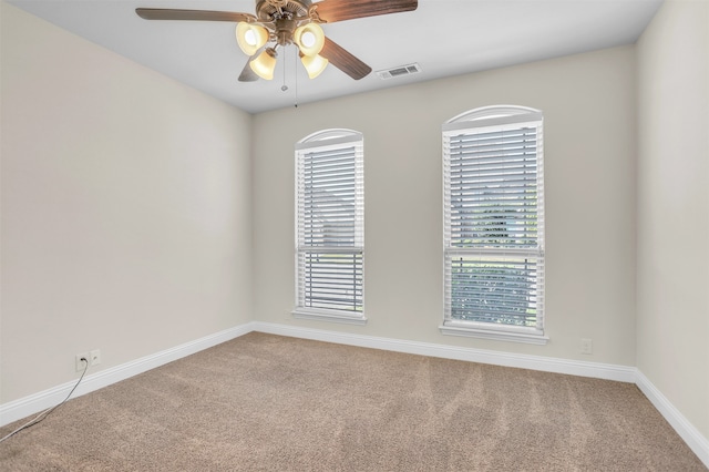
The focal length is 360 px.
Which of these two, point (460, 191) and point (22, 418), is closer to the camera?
point (22, 418)

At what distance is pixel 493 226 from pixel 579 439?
1.75m

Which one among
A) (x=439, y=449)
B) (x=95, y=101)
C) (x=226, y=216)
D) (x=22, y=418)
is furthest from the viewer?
(x=226, y=216)

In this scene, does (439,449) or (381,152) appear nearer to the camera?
(439,449)

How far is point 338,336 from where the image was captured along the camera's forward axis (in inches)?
156

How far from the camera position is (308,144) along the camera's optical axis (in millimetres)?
4156

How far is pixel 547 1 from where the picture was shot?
7.66ft

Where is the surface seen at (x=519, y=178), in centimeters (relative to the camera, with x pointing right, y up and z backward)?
(147, 51, -318)

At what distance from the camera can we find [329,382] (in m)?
2.93

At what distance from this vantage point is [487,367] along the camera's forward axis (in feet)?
10.6

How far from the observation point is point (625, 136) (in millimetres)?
2871

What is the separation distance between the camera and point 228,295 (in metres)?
4.15

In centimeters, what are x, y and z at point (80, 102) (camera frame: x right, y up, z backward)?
(-209, 102, -272)

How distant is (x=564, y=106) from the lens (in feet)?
10.00

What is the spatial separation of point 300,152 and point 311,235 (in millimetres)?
999

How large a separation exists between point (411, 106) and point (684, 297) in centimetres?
263

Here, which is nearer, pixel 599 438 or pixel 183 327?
pixel 599 438

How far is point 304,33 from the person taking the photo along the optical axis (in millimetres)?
1748

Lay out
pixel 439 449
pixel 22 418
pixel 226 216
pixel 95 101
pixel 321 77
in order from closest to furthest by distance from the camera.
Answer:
pixel 439 449 < pixel 22 418 < pixel 95 101 < pixel 321 77 < pixel 226 216

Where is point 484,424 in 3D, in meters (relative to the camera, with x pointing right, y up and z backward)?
(0.83, -1.20, -2.26)

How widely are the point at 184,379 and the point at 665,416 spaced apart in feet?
11.6

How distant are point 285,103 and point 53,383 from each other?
10.9ft

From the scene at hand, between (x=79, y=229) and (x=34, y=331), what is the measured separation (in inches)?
29.9
